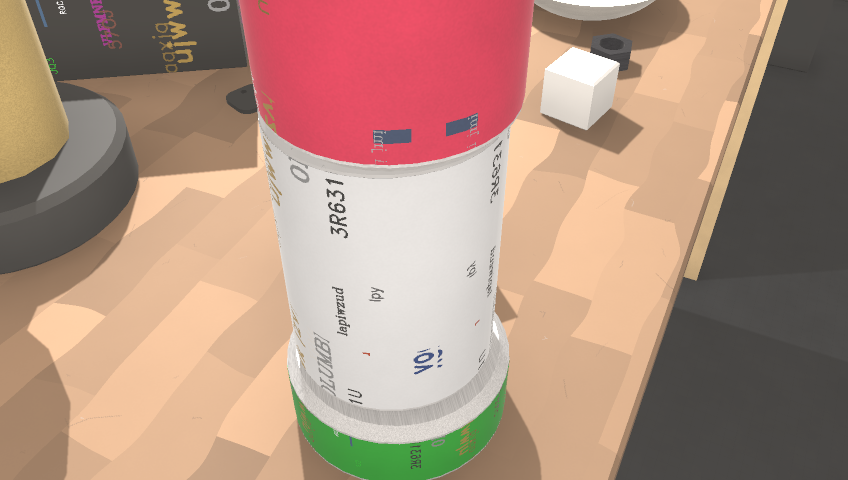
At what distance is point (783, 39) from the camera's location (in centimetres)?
172.8

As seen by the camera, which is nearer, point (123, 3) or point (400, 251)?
point (400, 251)

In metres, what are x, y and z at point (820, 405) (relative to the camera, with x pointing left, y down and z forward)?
(-0.547, 0.228, 1.094)

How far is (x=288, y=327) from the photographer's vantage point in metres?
0.35

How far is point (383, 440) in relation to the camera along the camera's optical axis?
0.895ft

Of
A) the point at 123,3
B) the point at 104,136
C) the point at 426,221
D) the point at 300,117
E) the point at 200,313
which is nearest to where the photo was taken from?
the point at 300,117

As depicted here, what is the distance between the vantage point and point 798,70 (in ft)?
5.76

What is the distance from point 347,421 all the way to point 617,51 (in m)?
0.33

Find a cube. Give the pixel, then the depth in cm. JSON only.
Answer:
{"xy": [579, 88], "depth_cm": 45.2}

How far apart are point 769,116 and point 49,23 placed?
1484mm

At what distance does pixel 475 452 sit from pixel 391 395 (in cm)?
5.1

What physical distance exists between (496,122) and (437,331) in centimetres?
7.9

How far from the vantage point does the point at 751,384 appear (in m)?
1.12

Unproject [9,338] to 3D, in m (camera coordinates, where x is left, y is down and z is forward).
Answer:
(0.182, 0.043, 0.348)

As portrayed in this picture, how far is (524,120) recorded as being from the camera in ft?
1.56

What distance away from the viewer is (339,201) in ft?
0.70

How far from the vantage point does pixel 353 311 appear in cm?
24.1
